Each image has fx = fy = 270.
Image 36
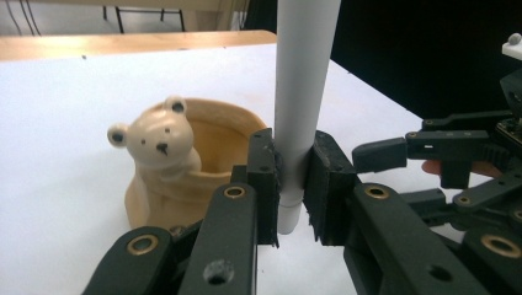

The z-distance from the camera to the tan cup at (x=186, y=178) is 5.0 in.
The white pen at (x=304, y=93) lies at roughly 3.1 in from the camera.
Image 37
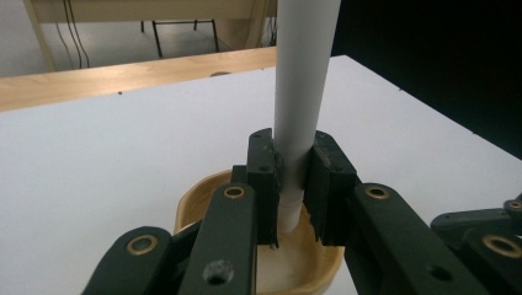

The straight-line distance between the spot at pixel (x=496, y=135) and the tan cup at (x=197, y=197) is 36.0 in.
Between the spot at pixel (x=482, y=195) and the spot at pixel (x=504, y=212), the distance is 6.2 in.
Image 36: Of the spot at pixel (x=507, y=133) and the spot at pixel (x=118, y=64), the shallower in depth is the spot at pixel (x=507, y=133).
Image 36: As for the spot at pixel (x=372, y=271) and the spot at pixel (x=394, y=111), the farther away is the spot at pixel (x=394, y=111).
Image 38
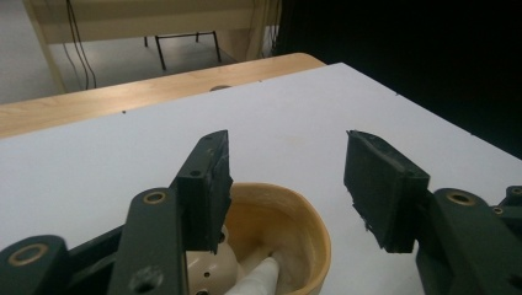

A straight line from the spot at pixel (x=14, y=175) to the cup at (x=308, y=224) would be 10.0 in long.
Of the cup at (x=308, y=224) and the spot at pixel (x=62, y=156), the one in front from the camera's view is the cup at (x=308, y=224).
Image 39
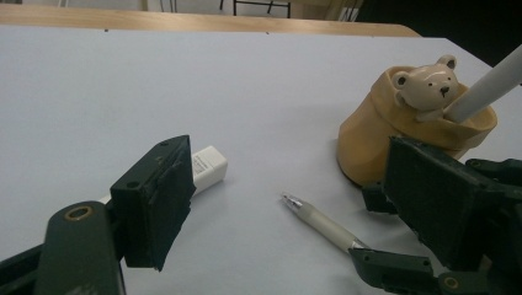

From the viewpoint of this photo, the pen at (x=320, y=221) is 6.9 in away.
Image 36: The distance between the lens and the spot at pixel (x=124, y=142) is 4.5 in.
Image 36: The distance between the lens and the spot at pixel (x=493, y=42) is 27.4 in.
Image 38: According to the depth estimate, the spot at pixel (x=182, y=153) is 10.8 in from the camera.
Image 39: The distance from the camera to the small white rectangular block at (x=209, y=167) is 6.7 in.
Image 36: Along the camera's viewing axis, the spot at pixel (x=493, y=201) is 5.5 in out.
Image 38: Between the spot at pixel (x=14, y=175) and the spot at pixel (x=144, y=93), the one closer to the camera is the spot at pixel (x=14, y=175).
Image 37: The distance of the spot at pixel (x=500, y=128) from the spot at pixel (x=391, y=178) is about 27.0 in.
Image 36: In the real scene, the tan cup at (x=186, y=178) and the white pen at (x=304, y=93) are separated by 3.0 in, point to point.
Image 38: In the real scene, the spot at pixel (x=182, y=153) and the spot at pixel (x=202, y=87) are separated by 7.1 in, point to point.
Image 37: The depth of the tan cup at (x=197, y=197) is 4.5 in.
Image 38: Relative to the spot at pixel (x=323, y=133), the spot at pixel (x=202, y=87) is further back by 3.4 in.
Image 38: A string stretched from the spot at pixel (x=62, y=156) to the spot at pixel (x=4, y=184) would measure 1.8 in.
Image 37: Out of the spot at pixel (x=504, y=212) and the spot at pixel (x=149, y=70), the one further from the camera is the spot at pixel (x=149, y=70).
